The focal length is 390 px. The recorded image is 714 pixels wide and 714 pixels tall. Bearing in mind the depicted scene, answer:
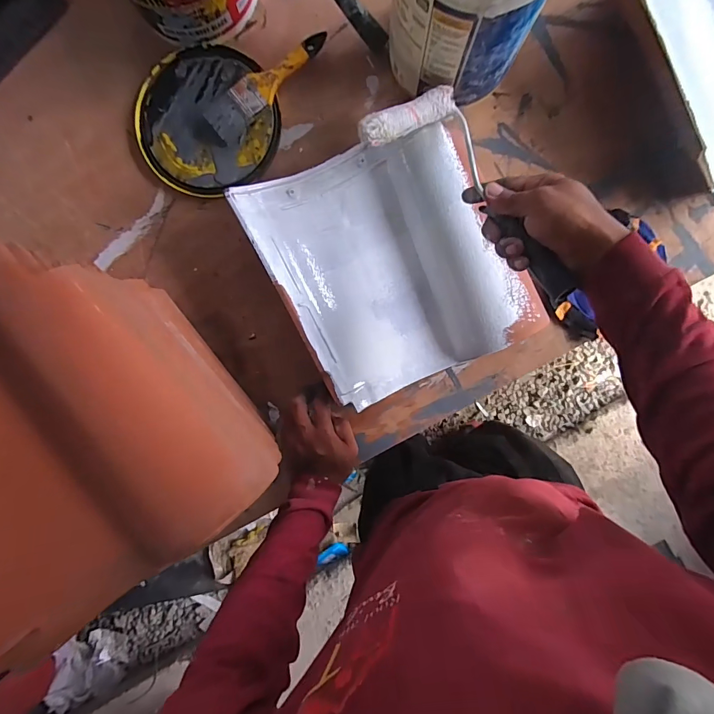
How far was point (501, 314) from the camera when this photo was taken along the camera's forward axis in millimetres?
492

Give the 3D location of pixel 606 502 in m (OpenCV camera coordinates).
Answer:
(0.779, 0.456, 1.233)

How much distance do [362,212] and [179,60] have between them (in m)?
0.324

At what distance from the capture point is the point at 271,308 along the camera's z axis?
0.561 m

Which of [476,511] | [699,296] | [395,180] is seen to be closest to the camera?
[476,511]

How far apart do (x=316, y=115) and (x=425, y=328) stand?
0.330 metres

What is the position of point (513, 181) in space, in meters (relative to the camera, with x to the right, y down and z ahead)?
(0.159, -0.178, 0.399)

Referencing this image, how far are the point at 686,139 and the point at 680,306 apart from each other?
1.004 ft

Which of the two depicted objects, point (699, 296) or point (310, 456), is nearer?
point (310, 456)

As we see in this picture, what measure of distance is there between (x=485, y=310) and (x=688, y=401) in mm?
235

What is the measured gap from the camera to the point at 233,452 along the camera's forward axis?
36.9 cm

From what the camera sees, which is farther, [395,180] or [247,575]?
[395,180]

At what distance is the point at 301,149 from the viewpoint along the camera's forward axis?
1.798ft

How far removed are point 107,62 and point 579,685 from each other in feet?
2.626

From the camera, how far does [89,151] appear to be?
0.556 meters

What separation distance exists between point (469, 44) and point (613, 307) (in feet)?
1.011

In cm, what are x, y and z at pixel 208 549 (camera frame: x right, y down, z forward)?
(-50.8, 65.8, 135.1)

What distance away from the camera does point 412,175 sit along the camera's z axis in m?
0.514

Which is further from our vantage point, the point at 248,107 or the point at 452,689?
the point at 248,107

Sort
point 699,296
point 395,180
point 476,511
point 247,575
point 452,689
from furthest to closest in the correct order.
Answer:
point 699,296 > point 395,180 > point 247,575 > point 476,511 > point 452,689

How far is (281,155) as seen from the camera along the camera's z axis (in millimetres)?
545

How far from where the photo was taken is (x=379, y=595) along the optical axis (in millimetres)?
282

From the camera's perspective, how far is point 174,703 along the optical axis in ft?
0.985
